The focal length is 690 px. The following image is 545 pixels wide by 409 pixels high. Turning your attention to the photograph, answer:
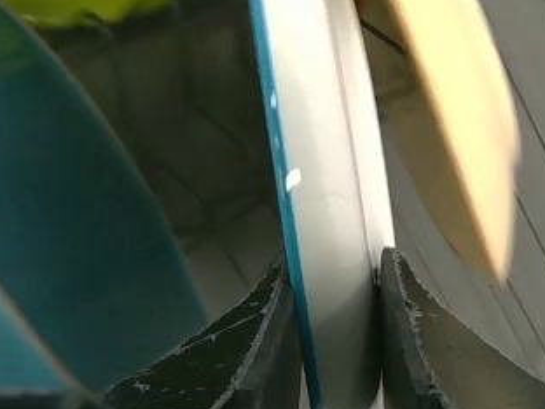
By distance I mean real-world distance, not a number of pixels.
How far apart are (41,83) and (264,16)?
13.0cm

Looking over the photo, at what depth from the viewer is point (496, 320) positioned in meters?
0.40

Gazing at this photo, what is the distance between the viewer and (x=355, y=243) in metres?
0.12

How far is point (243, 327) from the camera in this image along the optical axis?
0.331 feet

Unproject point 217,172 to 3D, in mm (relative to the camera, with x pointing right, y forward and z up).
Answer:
(-25, 324, 15)

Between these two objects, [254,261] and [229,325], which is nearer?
[229,325]

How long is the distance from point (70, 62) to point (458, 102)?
19.0 cm

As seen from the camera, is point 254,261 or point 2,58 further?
point 254,261

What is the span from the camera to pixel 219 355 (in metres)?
0.09

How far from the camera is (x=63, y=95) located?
234 millimetres

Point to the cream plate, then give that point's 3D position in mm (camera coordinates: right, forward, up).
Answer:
[413,9], at (33, 155, 45)

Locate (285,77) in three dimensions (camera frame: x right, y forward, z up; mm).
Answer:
(2, 118, 22)

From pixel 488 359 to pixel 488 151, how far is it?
10.1cm

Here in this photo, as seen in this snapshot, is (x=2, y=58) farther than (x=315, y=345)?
Yes

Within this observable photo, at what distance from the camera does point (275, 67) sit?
0.12 m

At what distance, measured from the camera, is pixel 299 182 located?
120 mm

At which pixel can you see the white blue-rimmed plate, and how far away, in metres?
(317, 149), 0.120 metres

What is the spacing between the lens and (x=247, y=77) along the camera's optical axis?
1.098 ft

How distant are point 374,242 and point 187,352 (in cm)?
5.5
